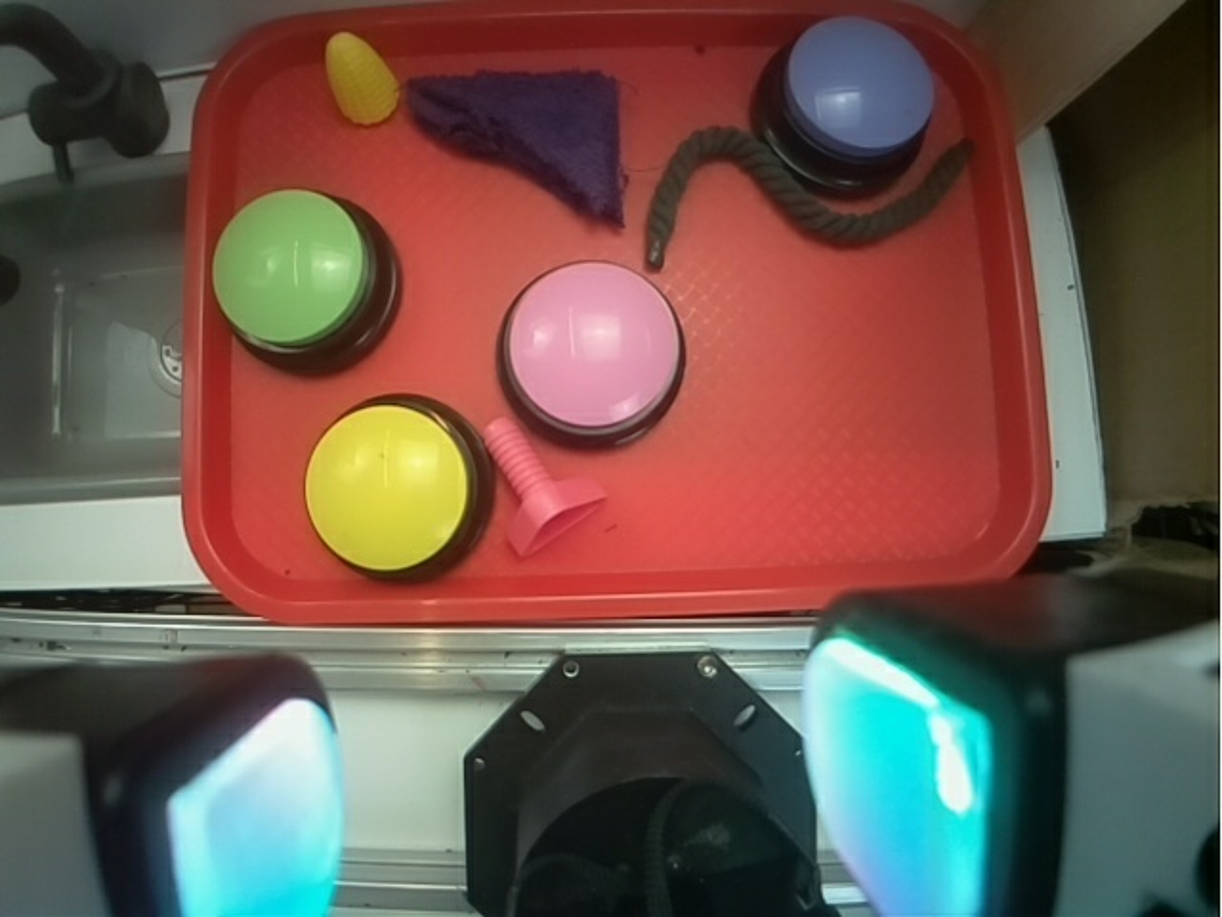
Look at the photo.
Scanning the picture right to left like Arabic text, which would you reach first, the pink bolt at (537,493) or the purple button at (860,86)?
The purple button.
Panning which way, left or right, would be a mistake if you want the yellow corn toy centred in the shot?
Right.
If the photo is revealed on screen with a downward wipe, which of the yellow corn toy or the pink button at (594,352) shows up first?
The yellow corn toy.
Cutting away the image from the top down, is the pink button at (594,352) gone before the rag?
No.
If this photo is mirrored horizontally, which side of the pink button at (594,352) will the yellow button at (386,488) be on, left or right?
Right.
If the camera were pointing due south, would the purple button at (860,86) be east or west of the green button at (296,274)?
West.
